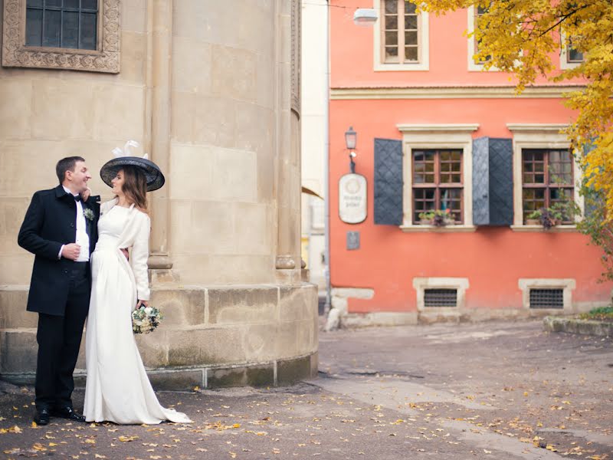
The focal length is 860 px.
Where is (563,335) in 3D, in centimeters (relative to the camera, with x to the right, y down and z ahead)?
(460, 189, 1543)

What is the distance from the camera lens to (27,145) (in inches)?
324

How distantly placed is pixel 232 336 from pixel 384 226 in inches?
489

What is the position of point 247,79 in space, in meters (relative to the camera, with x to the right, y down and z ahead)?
(-0.64, -1.64, 9.34)

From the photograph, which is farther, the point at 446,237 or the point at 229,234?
the point at 446,237

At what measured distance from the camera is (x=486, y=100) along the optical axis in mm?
20996

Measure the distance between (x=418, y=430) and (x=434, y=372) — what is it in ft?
15.7

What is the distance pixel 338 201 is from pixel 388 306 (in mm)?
2816

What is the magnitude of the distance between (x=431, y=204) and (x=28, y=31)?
13963 mm

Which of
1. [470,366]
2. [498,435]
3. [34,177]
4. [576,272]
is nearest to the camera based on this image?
[498,435]

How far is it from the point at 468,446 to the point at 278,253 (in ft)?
12.6

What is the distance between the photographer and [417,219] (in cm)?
2112

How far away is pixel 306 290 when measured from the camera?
9.78 metres

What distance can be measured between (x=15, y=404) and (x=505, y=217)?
15284mm

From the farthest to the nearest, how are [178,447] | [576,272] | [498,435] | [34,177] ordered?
[576,272]
[34,177]
[498,435]
[178,447]

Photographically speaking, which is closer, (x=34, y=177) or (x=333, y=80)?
(x=34, y=177)

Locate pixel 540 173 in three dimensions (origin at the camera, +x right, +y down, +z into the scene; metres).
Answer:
(5.71, -1.37, 21.01)

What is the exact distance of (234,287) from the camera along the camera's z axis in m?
8.98

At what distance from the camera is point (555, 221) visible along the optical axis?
67.8 feet

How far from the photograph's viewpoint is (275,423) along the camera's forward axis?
702cm

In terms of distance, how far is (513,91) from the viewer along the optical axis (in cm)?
2093

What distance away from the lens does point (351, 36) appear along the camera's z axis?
21.1 m

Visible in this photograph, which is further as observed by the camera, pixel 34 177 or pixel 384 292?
pixel 384 292
